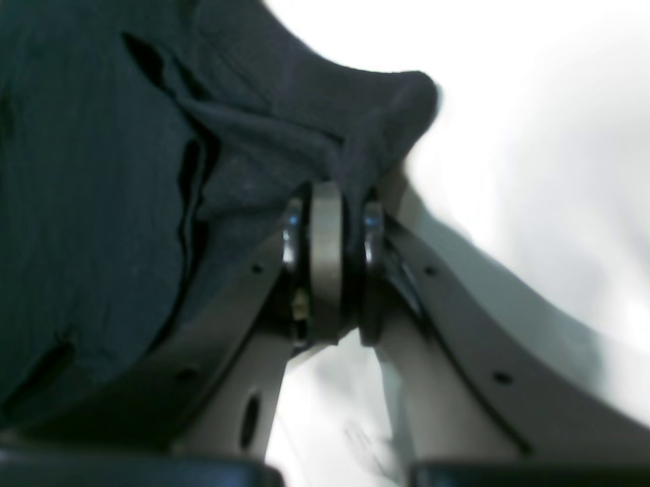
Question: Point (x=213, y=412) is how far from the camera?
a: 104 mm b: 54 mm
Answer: b

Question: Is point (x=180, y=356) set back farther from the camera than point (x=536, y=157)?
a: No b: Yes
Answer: a

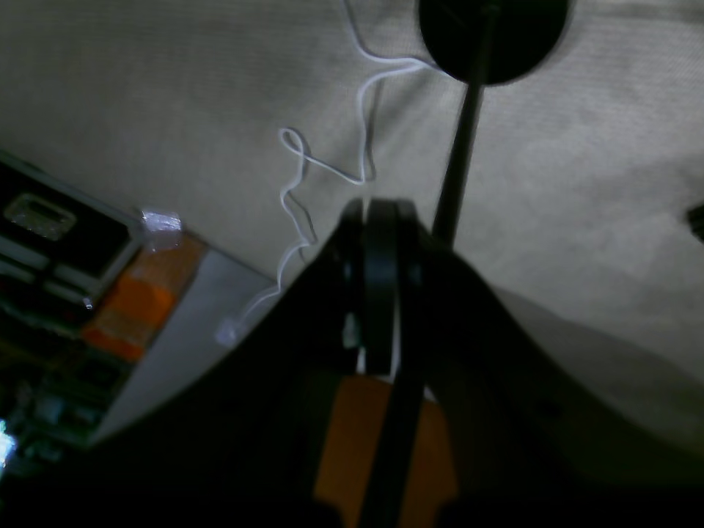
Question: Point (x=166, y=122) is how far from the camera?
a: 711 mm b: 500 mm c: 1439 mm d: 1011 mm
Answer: d

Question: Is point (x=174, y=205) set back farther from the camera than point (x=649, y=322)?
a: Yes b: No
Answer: a

